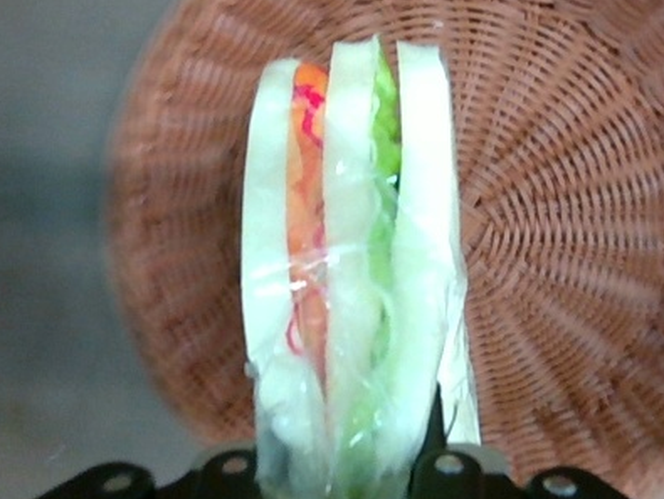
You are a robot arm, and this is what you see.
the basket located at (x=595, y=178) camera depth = 0.285 m
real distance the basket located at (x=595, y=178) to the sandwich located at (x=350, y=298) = 0.198 m
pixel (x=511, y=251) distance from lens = 0.302 m
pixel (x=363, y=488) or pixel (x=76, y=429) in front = pixel (x=363, y=488)
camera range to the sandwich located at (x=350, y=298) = 0.130 m
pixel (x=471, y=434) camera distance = 0.147 m
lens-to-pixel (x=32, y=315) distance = 0.376 m
